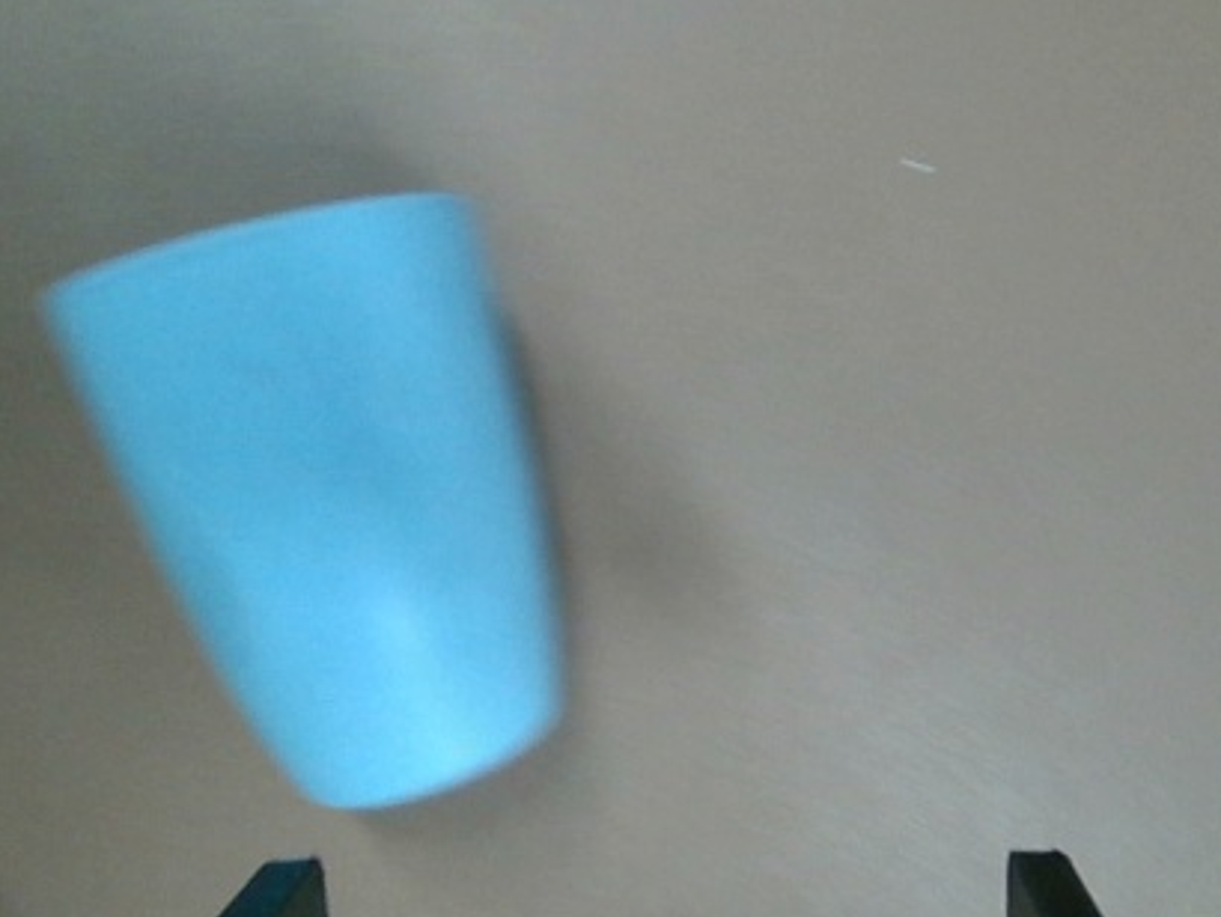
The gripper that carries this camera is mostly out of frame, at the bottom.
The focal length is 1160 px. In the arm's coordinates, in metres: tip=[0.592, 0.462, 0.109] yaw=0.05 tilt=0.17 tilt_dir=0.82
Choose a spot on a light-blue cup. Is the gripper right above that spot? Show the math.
Light-blue cup: at (293, 376)
Spot straight below the gripper: (639, 716)
Gap right in the image ≈ -0.059 m
Gap up in the image ≈ 0.073 m
Image right, in the arm's axes = (cos(yaw), sin(yaw)) = (cos(0.05), sin(0.05)) = (0.999, 0.050)
Image up, in the arm's axes = (-sin(yaw), cos(yaw)) = (-0.050, 0.999)
Move = gap right × image right + gap up × image up = -0.059 × (0.999, 0.050) + 0.073 × (-0.050, 0.999) = (-0.063, 0.070) m
Goal = tip + move = (0.592, 0.462) + (-0.063, 0.070) = (0.529, 0.532) m
Distance to move = √((-0.063)² + 0.070²) = 0.094 m
Lined up (within 0.02 m)? 0.094 ≥ 0.02, so no
